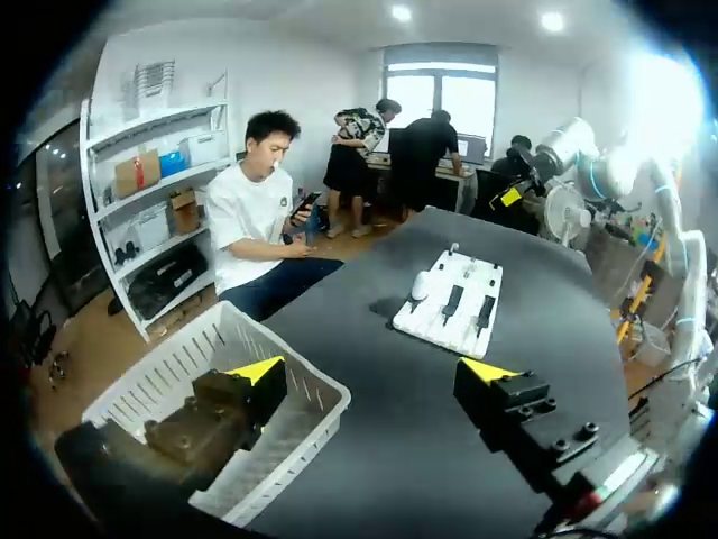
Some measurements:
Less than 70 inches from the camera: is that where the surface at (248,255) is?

Yes.

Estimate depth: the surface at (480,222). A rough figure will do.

About 80 centimeters.

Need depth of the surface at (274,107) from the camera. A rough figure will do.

About 187 centimeters.

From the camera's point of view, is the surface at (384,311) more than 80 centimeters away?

No.

